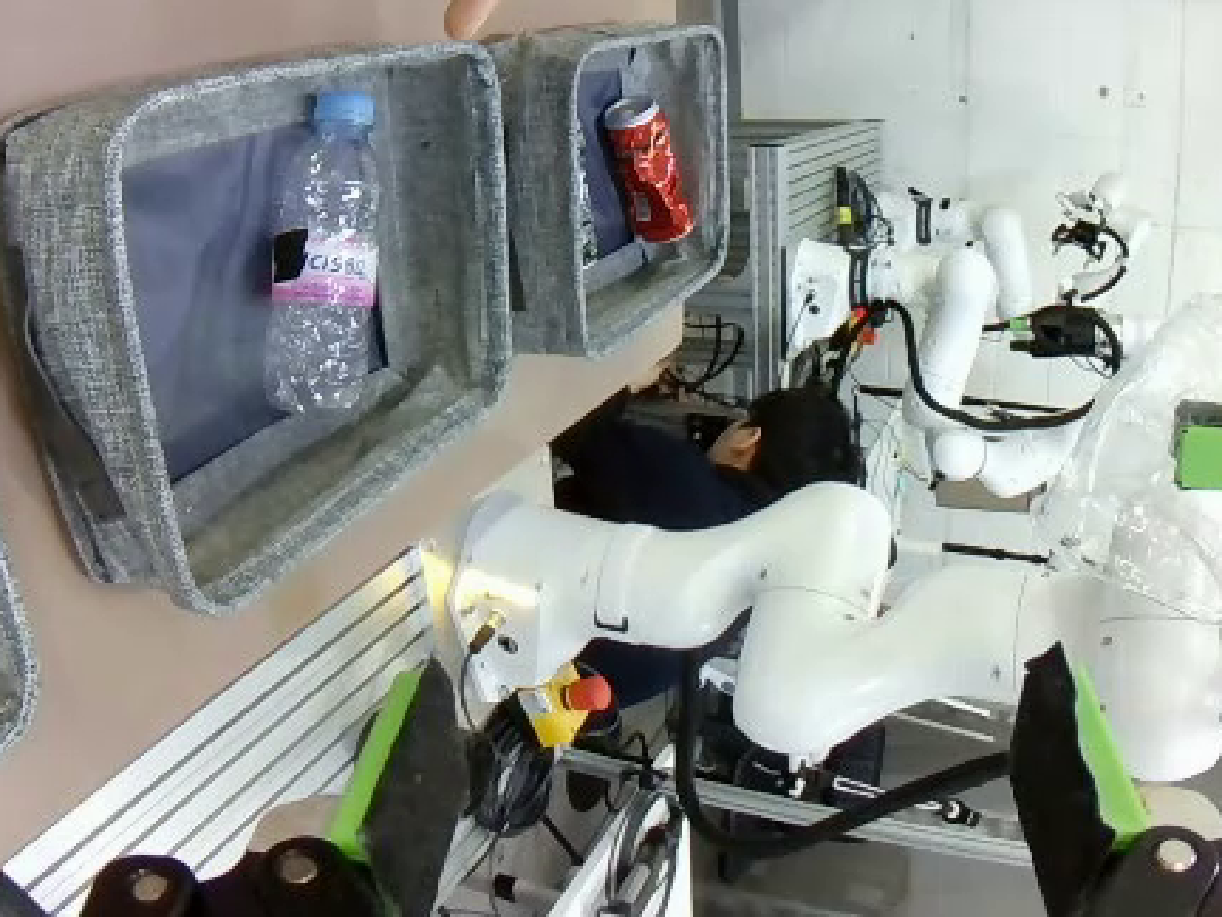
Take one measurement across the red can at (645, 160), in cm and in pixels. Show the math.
Actual size ≈ 13.2 cm
Edge pixels: (629, 100), (669, 242)
Size in pixels = √((669 − 629)² + (242 − 100)²) = 148 px
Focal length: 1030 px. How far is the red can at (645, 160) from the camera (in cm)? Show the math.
Depth = focal length × actual size ÷ size in pixels = 1030 × 13.2 ÷ 148 = 91.9 cm
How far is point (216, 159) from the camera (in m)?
0.463
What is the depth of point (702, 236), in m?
0.937
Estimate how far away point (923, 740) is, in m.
3.540
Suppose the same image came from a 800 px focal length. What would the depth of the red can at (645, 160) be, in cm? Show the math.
Depth = focal length × actual size ÷ size in pixels = 800 × 13.2 ÷ 148 = 71.4 cm
